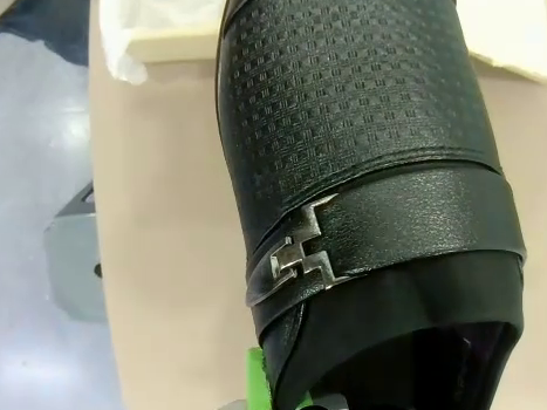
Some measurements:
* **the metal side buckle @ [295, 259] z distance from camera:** 0.110 metres.
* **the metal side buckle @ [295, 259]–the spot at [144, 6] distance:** 0.242 metres.
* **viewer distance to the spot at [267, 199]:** 0.122 metres.
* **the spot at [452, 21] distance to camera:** 0.124 metres.
